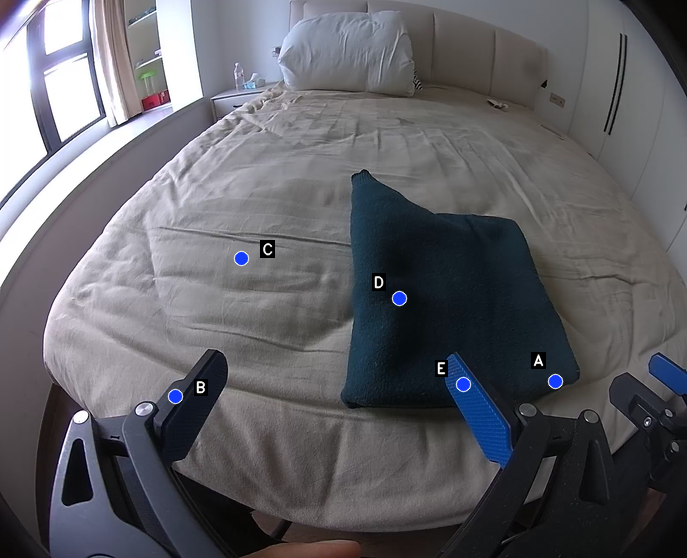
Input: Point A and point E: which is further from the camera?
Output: point A
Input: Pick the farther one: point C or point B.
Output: point C
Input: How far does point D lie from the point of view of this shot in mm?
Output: 212 mm
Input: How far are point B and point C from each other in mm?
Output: 226 mm
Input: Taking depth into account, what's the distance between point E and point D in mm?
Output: 125 mm
